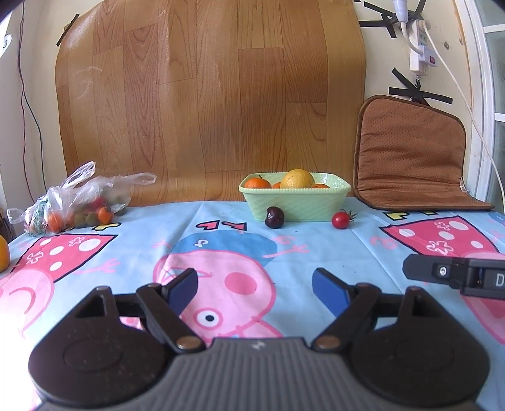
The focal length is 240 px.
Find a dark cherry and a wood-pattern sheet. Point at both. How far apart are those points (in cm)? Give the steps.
Dark cherry: pixel (274, 217), depth ≈ 32.4 cm
Wood-pattern sheet: pixel (208, 104), depth ≈ 43.3 cm
Difference in the image plane ≈ 26.0 cm
Depth difference = 43.3 - 32.4 = 10.9 cm
Total distance = √(difference in the image plane² + depth difference²) = √(26.0² + 10.9²) = 28.2 cm
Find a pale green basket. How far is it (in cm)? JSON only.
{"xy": [297, 202], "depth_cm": 33.4}
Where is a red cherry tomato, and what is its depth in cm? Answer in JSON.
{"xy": [341, 220], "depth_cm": 31.1}
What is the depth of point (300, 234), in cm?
31.0
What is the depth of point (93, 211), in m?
0.37
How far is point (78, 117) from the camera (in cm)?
42.2
